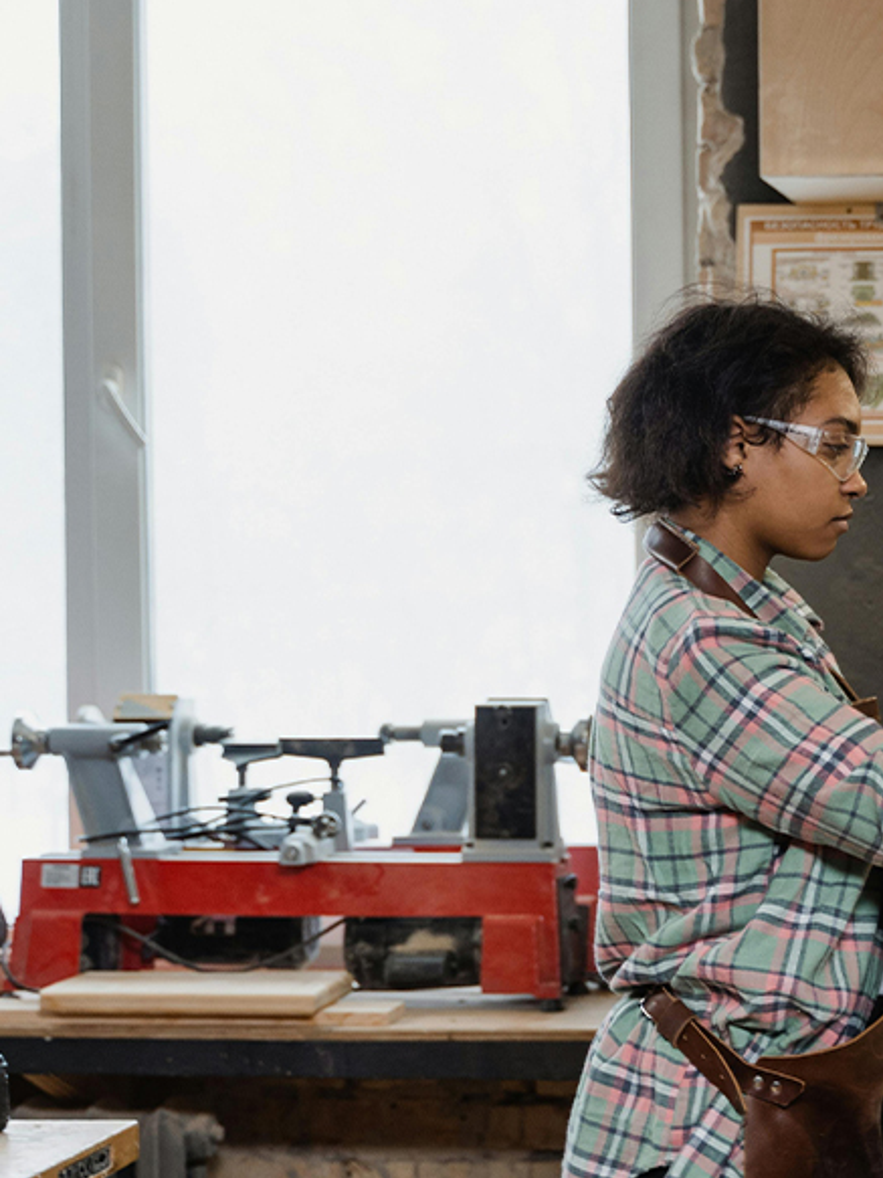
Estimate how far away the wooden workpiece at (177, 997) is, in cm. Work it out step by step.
Edge pixels: (40, 993), (347, 993)
True size ≈ 38.4 cm
Size in pixels = 347 − 40 = 307 px
Focal length ≈ 4100 px
Distance from the camera = focal length × true size / size in pixels = 4100 × 38.4 / 307 = 512.8 cm
